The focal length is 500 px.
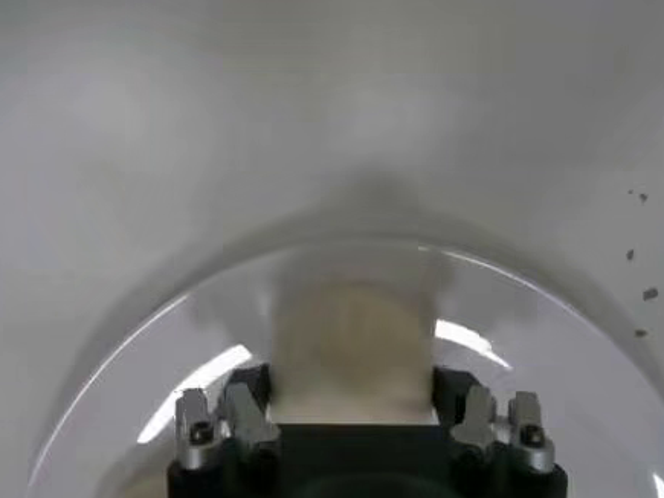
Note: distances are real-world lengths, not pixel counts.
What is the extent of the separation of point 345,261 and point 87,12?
19.1 centimetres

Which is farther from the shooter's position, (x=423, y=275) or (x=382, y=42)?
(x=382, y=42)

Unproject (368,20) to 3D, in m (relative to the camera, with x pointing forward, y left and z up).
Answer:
(0.266, -0.019, 0.120)

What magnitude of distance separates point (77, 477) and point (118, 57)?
20.9 cm

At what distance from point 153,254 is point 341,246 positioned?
96 millimetres

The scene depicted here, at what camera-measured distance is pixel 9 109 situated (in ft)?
0.847

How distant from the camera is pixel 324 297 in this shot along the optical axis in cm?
22.7

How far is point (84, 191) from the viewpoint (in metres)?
0.254

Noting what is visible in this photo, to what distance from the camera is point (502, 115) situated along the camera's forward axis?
0.861 ft

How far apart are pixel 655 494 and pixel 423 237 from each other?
0.169 meters

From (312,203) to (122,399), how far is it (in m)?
0.130

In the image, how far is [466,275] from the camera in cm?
24.1

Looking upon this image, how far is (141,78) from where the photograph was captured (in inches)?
10.27

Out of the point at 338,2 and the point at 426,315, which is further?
the point at 338,2

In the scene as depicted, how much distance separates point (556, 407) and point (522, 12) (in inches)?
8.05

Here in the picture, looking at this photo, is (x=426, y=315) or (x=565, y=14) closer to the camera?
(x=426, y=315)

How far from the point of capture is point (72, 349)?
246 millimetres

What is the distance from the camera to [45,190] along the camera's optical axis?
10.00 inches

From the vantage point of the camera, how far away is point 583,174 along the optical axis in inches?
10.27

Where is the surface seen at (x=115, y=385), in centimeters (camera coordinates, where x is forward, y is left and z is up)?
(22.6, 10.0, -6.3)

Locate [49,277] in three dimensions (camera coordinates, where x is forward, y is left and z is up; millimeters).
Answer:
(250, 143, -14)
